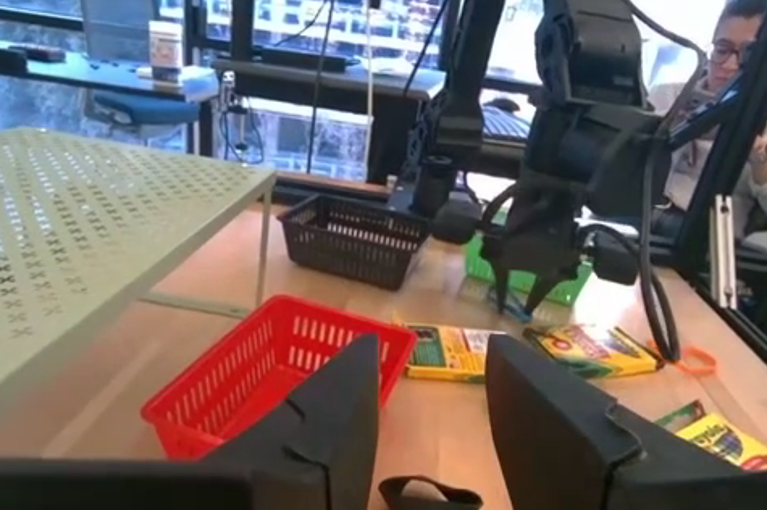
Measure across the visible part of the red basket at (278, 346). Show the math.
Actual span: about 17.2 cm
Edges: (146, 403), (402, 329)
Apparent span = sqrt((402 - 146)^2 + (403 - 329)^2) = 266 px
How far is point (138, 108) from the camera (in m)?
2.328
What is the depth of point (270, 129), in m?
2.860
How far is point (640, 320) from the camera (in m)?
0.572
